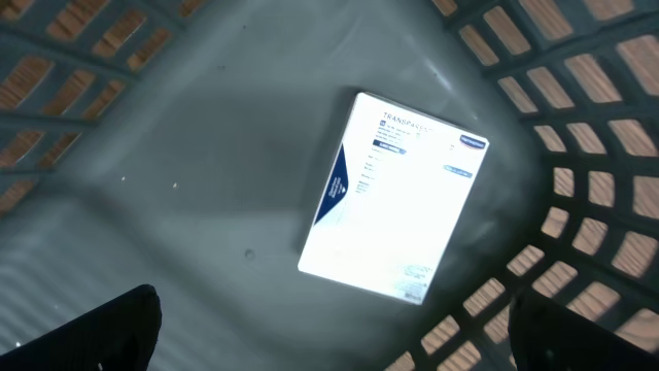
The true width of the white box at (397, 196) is 84 mm.
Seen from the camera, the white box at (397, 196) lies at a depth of 199 mm.
